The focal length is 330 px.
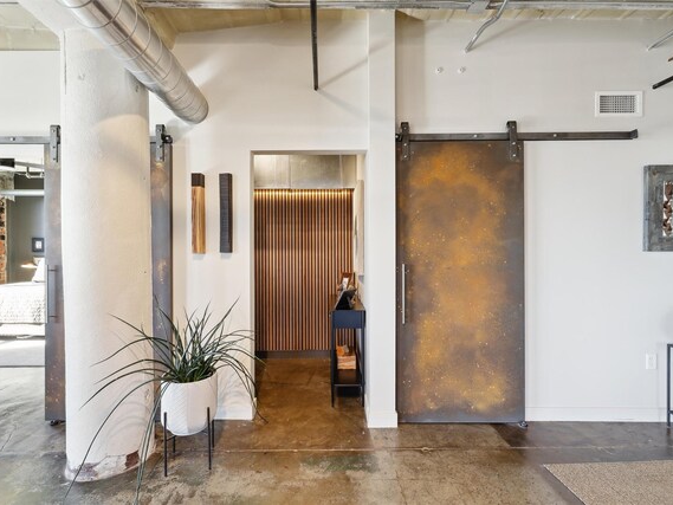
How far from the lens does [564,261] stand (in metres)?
2.78

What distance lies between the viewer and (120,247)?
2042 millimetres

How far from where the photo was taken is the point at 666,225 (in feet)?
9.09

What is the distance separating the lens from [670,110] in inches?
110

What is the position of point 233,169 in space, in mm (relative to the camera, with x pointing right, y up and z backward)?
(-858, 687, -2732)

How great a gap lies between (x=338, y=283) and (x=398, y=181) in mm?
1949

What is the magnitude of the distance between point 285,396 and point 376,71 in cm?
296

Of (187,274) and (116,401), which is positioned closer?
(116,401)

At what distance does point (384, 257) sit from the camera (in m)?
2.67

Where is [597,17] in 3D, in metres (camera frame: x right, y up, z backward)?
(2.03, 1.84, -2.66)

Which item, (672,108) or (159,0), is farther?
(672,108)

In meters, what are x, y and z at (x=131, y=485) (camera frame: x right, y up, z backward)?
(-1.23, -1.39, -1.95)

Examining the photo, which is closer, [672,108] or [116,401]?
[116,401]

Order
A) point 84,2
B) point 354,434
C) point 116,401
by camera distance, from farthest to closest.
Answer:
point 354,434 > point 116,401 > point 84,2

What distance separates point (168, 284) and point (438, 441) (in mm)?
2410

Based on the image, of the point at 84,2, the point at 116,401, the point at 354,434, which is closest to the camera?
the point at 84,2

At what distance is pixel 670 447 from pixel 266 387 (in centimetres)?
321

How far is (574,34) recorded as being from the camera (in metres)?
2.76

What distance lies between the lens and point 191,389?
6.62 feet

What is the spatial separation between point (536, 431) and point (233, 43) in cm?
392

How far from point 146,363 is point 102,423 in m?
0.40

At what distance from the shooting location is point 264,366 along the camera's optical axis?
12.8 feet

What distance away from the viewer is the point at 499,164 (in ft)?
8.98
